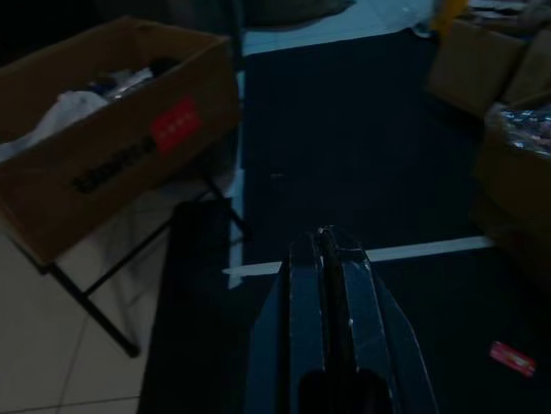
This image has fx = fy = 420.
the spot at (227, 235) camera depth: 115.8 cm
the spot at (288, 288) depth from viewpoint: 8.0 cm
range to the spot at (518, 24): 115.3 cm
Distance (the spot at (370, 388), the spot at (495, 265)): 104.4 cm
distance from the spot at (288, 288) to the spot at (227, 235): 108.8 cm
